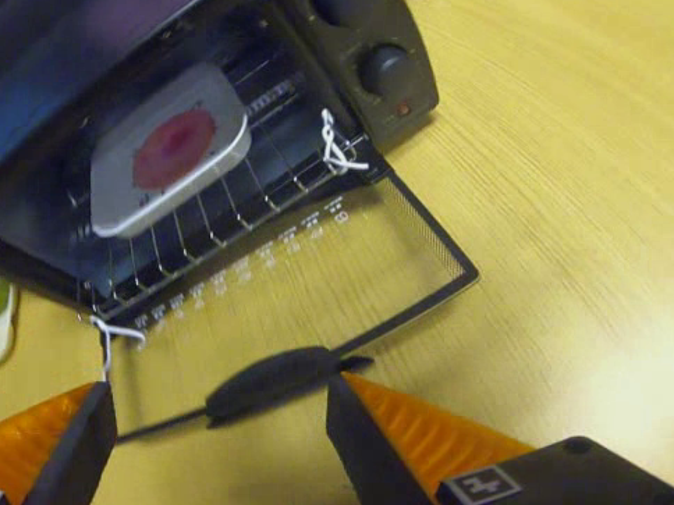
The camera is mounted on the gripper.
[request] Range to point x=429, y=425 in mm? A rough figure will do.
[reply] 123
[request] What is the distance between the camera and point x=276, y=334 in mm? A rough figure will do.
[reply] 315
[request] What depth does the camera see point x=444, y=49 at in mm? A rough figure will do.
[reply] 383
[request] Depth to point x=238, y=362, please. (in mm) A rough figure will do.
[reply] 314
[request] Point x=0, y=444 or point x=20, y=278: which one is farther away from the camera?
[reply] point x=20, y=278
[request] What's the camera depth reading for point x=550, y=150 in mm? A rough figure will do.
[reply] 297
